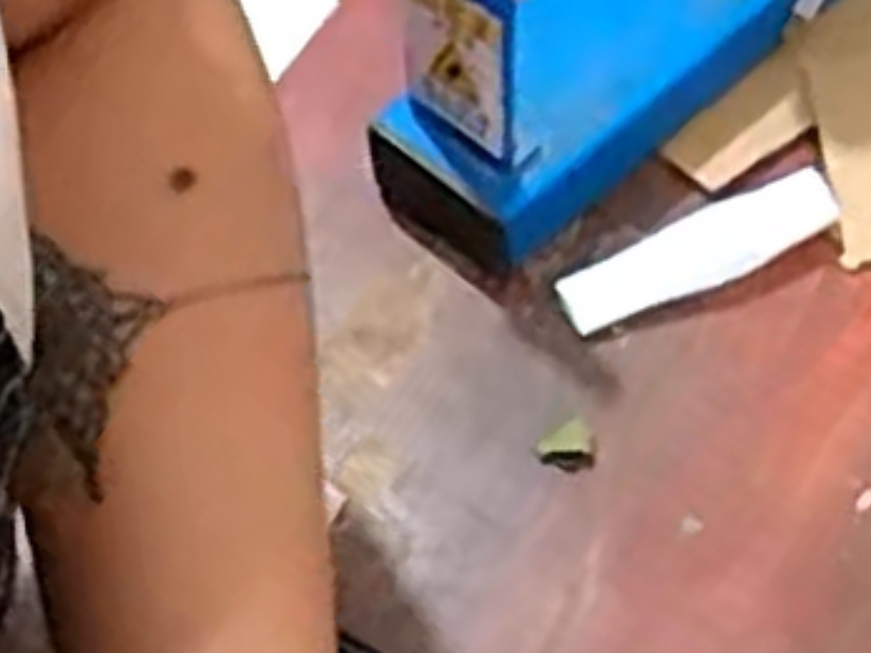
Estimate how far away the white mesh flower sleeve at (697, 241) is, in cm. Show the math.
Edges: (563, 311), (834, 194)
Actual size: about 9.3 cm
Size in the image = sqrt((834 - 563)^2 + (311 - 194)^2) = 295 px
Focal length: about 1660 px
Distance from the camera = focal length * actual size / size in the image = 1660 * 9.3 / 295 = 52.3 cm
